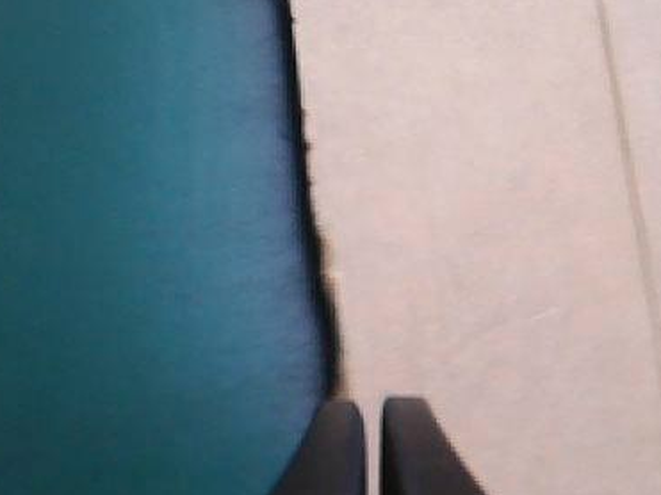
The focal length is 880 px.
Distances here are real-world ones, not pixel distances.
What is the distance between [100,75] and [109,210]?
0.04 meters

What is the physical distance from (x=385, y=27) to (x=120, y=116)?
8.4 centimetres

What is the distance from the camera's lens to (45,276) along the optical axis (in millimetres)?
244

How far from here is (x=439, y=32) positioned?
10.74 inches

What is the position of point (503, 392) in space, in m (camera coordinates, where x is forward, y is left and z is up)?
(0.254, -0.050, -0.042)

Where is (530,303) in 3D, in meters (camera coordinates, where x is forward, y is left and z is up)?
(0.260, -0.059, -0.017)

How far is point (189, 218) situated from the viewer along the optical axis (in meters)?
0.25

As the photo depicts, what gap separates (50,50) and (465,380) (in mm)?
153

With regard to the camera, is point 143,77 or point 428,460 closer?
point 428,460

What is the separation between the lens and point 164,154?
25.5 cm

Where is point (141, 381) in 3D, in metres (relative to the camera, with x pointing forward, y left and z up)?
(0.241, 0.051, -0.036)

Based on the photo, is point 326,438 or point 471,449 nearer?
point 326,438

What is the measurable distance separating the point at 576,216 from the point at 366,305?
0.07 metres

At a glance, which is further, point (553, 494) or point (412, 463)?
point (553, 494)

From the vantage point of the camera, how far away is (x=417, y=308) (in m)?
0.26

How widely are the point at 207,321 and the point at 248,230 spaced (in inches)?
1.12

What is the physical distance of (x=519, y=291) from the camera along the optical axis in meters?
0.26

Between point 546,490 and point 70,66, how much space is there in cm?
18.3

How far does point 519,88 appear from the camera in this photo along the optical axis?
27.2 cm

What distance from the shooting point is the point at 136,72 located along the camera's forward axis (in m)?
0.26

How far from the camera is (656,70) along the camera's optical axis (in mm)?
278
